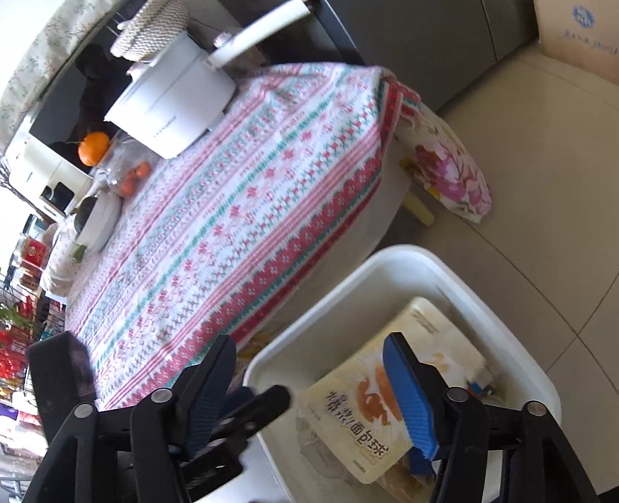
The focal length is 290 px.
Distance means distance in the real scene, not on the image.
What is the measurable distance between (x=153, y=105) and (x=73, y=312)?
0.55 meters

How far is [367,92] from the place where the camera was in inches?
9.64

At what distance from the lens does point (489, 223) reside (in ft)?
1.45

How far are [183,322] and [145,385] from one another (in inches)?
4.02

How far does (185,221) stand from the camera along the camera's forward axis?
14.39 inches

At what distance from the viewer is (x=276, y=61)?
70.0cm

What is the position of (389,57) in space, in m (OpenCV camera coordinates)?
(0.144, -0.378, 0.424)

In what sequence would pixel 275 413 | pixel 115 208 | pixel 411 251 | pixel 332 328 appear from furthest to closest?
pixel 115 208 > pixel 332 328 > pixel 411 251 > pixel 275 413

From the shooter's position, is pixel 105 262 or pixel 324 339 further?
pixel 105 262

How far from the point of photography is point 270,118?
14.09 inches

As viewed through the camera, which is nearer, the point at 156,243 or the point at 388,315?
the point at 388,315

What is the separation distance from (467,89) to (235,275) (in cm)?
73.6

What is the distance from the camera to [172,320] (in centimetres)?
29.0

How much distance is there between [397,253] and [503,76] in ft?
2.43

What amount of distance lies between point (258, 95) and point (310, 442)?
0.50 meters

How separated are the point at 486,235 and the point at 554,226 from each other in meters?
0.14

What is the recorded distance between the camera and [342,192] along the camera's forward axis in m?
0.26

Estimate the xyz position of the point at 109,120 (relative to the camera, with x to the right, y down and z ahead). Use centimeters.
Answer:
(-37.8, -26.3, 39.1)

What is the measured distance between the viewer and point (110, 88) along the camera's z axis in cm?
48.9

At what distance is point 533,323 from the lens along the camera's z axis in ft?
1.14

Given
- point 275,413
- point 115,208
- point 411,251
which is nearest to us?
point 275,413

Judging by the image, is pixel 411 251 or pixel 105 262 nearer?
pixel 411 251

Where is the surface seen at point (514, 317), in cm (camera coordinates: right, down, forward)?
(31.9, 9.0, 36.7)
